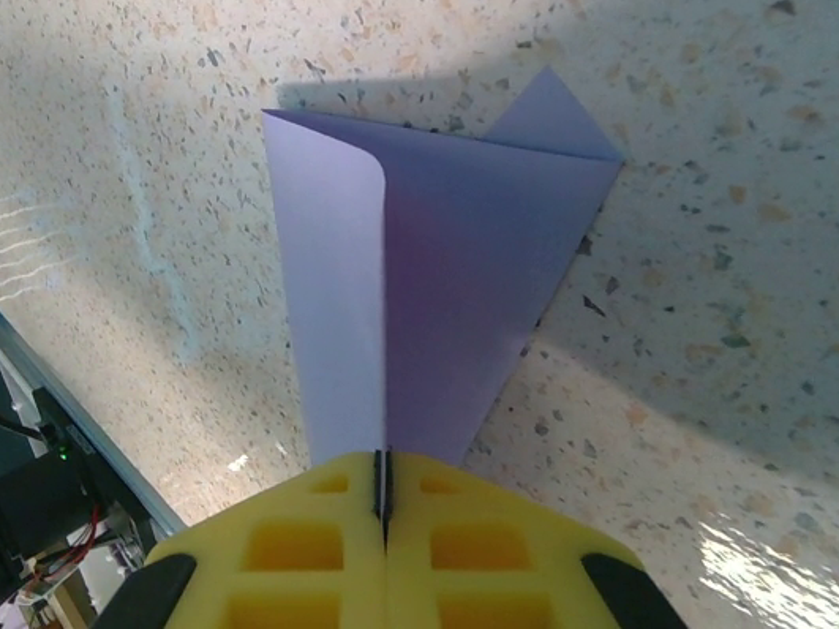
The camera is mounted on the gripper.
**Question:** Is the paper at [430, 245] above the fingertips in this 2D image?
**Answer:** Yes.

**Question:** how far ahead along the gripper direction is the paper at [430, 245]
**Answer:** I'd say 2.7 centimeters.

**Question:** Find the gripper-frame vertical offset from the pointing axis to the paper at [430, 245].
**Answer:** The gripper should go 2.7 centimeters up.

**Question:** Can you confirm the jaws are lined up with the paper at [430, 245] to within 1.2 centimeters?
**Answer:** no

